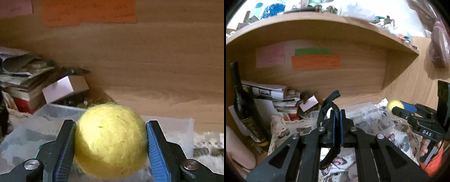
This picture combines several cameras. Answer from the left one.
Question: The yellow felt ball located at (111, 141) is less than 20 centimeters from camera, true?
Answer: Yep

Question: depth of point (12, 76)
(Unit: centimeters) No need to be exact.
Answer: 37 centimeters

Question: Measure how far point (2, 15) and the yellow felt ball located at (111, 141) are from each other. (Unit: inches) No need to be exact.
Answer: 20 inches

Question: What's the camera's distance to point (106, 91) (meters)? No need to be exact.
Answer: 0.45 meters

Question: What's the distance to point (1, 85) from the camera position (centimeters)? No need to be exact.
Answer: 37 centimeters

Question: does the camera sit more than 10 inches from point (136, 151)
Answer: Nope

